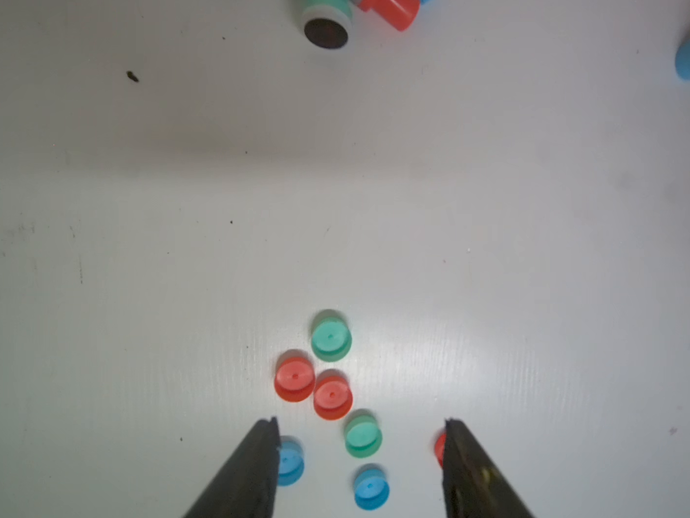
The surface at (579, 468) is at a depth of 27.2 cm.
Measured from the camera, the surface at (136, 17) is 17.2 cm away.
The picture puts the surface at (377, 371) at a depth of 22.8 cm.
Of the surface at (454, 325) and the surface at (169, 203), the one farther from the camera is the surface at (454, 325).
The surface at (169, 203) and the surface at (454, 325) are 19.6 cm apart.
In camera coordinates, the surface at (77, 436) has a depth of 20.9 cm.
